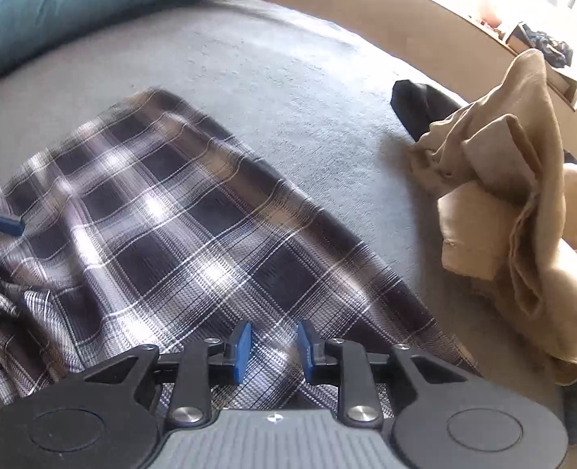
The point at x=328, y=269 sits 7.7 inches from the camera.
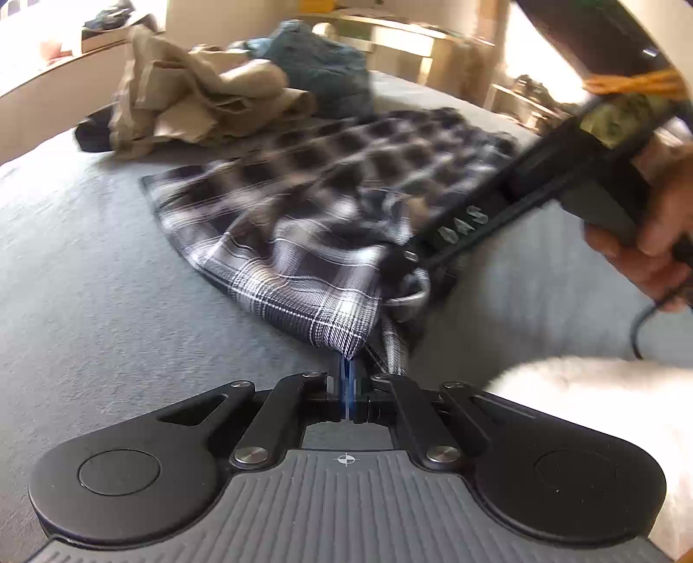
The point at x=438, y=119 sits 16.5 inches from the camera.
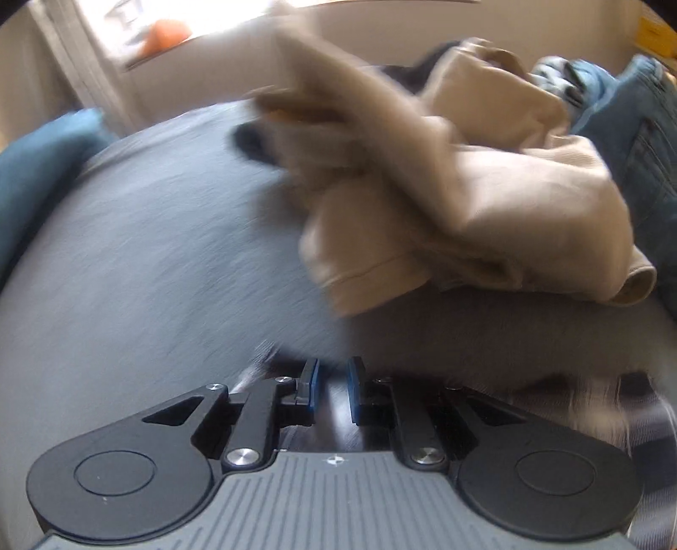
The point at x=570, y=208 sits 3.6 inches from the camera.
